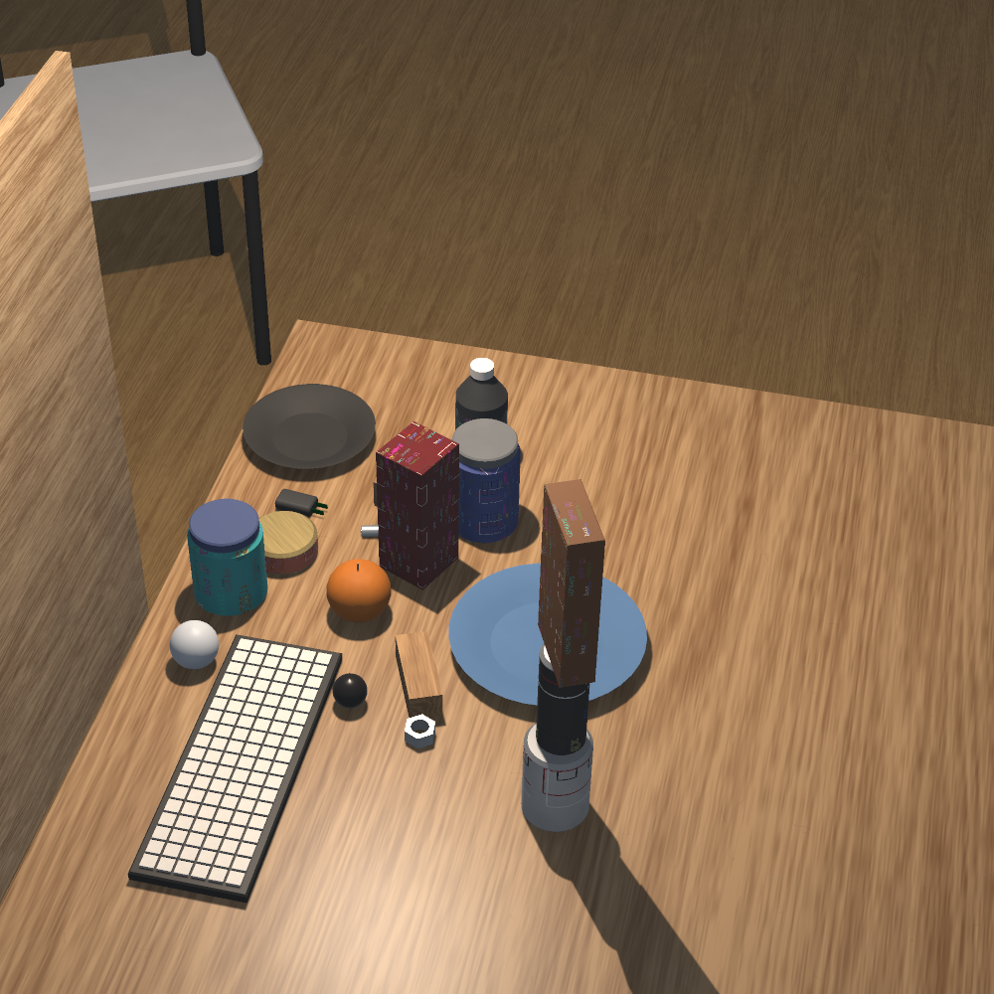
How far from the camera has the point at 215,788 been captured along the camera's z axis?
85.42 inches

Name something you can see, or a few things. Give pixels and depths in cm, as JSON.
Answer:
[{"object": "can", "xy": [560, 712], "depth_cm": 204.0}, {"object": "jar", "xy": [488, 480], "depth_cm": 241.4}]

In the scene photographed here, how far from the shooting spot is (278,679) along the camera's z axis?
7.516ft

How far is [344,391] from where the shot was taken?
2673 millimetres

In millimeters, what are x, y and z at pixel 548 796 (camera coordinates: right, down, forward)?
(54, 317, 2113)

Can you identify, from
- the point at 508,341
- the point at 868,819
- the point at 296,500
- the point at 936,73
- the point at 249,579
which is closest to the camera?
the point at 868,819

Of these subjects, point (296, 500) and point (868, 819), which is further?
point (296, 500)

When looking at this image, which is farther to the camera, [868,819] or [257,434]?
[257,434]

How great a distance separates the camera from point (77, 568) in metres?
2.968

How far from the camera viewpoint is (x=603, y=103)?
456.0 cm

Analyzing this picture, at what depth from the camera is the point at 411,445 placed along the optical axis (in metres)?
2.340

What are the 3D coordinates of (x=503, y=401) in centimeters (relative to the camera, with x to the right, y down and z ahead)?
(0.8, -12.1, 252.3)

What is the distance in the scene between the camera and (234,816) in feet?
7.026

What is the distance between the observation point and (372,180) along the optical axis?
4.308 meters

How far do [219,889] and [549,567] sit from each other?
1.629 feet

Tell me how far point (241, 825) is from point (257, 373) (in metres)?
1.781

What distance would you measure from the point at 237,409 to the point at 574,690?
1.832 metres

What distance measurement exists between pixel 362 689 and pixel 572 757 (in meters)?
0.294
